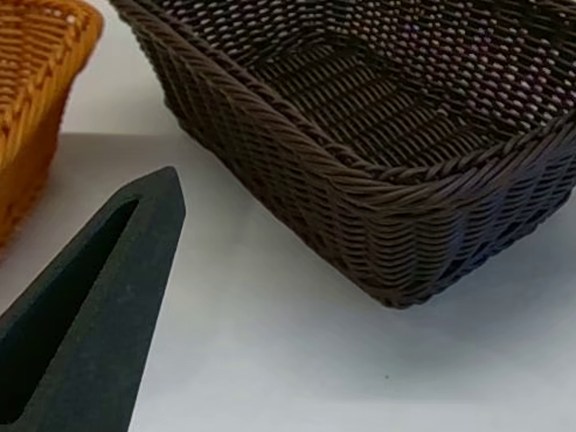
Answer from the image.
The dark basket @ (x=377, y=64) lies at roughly 22 in from the camera.
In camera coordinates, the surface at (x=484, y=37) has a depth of 19 in.
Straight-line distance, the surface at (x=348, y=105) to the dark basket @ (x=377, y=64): 2 in.
